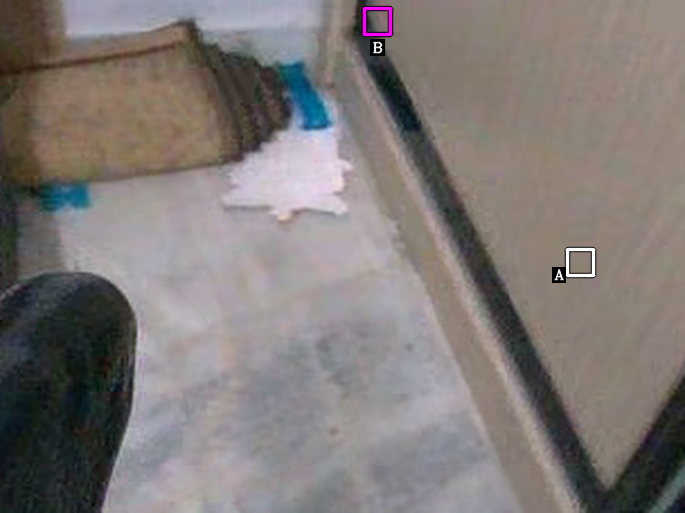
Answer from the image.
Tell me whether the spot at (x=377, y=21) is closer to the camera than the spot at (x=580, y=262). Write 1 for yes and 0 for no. 0
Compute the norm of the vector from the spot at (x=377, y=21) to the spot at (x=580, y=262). about 594 mm
